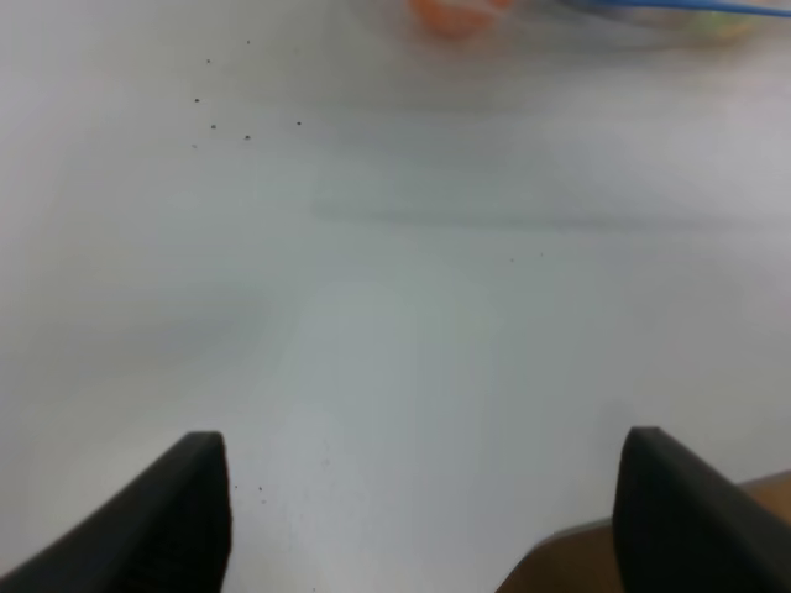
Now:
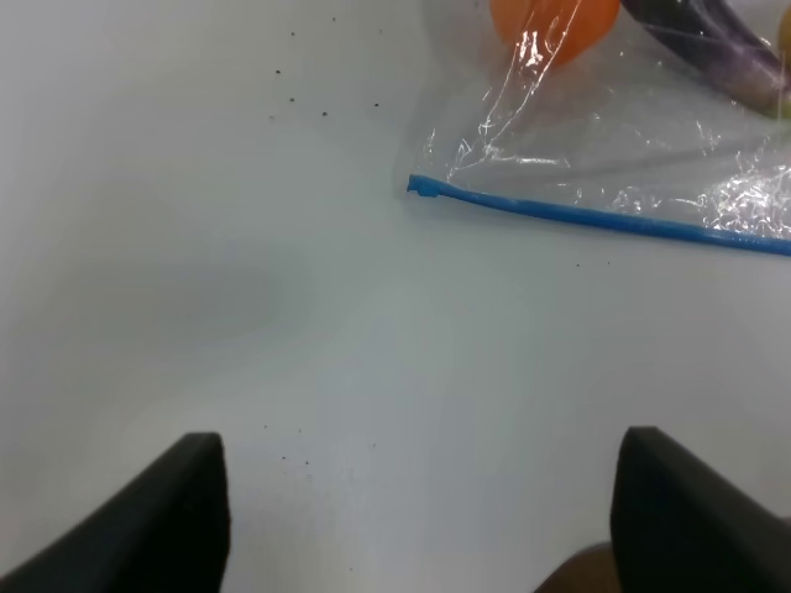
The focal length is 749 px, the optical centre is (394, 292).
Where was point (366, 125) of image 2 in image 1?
[291, 144]
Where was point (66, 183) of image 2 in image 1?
out of view
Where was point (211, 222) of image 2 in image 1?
[145, 258]
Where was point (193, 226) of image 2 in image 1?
[127, 264]
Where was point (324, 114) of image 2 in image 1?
[246, 137]
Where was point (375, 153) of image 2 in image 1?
[303, 171]
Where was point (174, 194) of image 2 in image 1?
[105, 233]
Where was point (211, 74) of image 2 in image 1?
[130, 109]
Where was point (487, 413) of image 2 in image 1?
[440, 415]
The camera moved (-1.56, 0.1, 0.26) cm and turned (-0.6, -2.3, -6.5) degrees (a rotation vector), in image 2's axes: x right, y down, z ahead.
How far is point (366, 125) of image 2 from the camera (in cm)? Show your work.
Match in image 1: (291, 144)
Lens distortion: small
Without the rotation = (291, 144) rotated by (0.6, 2.3, 6.5) degrees = (339, 127)
Parallax in x = 339 - 366 = -27 px
Pixels from centre = 339 - 394 = -55 px
Depth = (focal length * move right - pixels from centre * move ahead) / parallax = (749 * (-1.56) - (-55) * 0.26) / (-27) = (-1168.44 - (-14.3)) / (-27) = -1154.14 / (-27) = 42.7 cm
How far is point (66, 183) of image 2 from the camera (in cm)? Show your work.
Match in image 1: out of view, so can't triangulate
Depth by eye ≈ 42.8 cm
